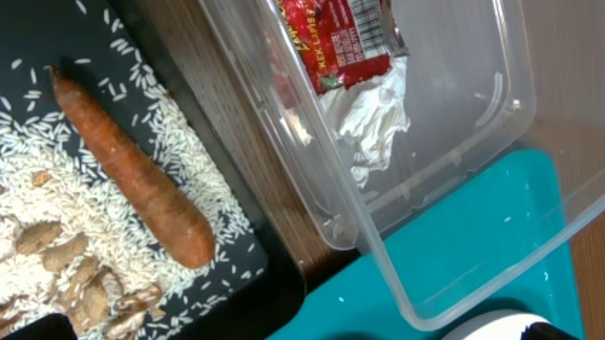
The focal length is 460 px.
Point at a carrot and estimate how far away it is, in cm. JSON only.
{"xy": [170, 212], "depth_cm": 24.4}
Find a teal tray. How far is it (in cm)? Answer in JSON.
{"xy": [349, 319], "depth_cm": 35.5}
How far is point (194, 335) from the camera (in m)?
0.30
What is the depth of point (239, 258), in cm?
29.9
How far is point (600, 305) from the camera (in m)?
0.50
